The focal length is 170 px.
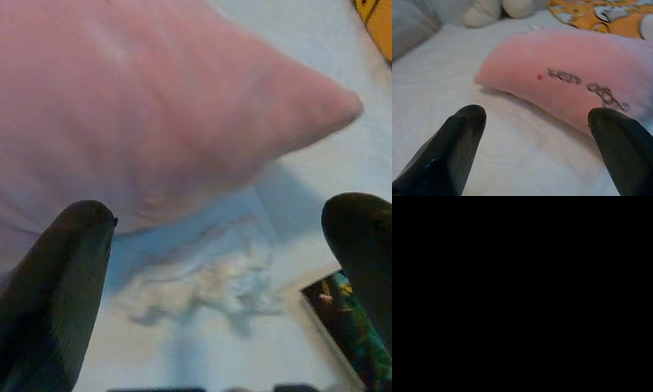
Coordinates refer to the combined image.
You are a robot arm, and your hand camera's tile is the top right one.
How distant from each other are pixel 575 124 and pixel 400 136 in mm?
380

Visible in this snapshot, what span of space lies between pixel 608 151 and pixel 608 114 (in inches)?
0.73

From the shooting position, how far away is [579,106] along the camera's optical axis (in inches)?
9.52

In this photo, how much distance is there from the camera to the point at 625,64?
0.763 feet

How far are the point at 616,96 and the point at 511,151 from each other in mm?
196

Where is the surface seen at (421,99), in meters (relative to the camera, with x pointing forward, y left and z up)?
(0.478, 0.292, -0.002)

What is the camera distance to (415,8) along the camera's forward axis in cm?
95.5

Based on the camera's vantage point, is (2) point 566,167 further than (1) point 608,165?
Yes

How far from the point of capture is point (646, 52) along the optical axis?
0.831 feet

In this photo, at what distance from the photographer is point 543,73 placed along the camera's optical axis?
27.9 centimetres

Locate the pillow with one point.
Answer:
(563,77)

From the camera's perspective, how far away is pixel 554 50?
0.942ft

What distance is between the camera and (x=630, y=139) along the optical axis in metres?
0.066

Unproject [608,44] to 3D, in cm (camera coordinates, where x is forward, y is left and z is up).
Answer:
(26.2, -13.6, 8.7)

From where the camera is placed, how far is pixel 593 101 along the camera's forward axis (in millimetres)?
230

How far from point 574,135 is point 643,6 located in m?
0.860

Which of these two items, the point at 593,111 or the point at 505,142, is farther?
the point at 505,142

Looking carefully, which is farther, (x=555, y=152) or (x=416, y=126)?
(x=416, y=126)
